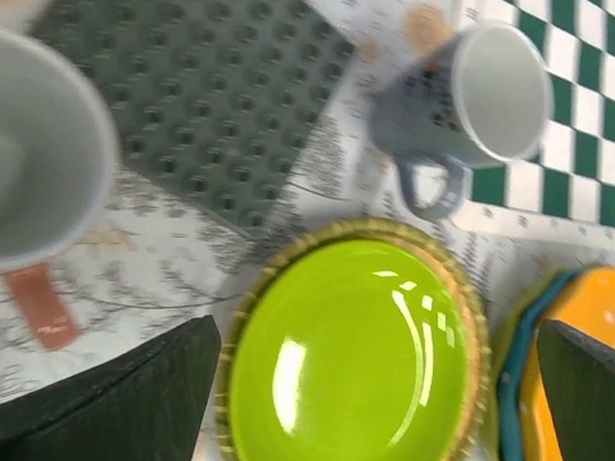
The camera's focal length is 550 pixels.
The span of the cup at (460, 118) along its longest direction is 4in.
Comparing how far the cup at (460, 118) and the green plate at (346, 392) are from the camera, the farther is the green plate.
The distance of the cup at (460, 118) from the studded grey baseplate at (209, 55) is about 5in.
